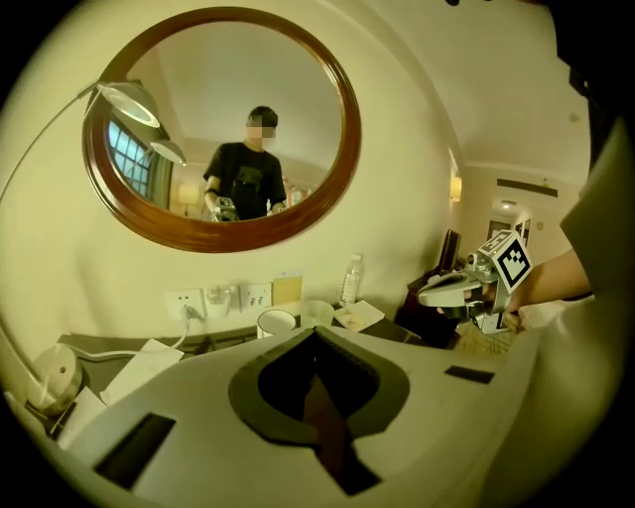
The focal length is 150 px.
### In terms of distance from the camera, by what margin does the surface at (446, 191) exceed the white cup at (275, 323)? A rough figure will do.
approximately 1069 millimeters

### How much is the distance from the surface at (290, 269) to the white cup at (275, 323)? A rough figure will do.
approximately 186 millimeters

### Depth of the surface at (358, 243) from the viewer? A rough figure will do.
approximately 598 millimeters

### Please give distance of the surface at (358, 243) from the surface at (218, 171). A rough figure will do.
approximately 530 millimeters

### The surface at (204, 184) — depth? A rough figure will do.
approximately 272 millimeters

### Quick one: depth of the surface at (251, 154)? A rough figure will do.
approximately 308 millimeters

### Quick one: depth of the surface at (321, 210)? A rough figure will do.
approximately 430 millimeters

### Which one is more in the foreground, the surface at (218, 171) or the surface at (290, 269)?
the surface at (218, 171)

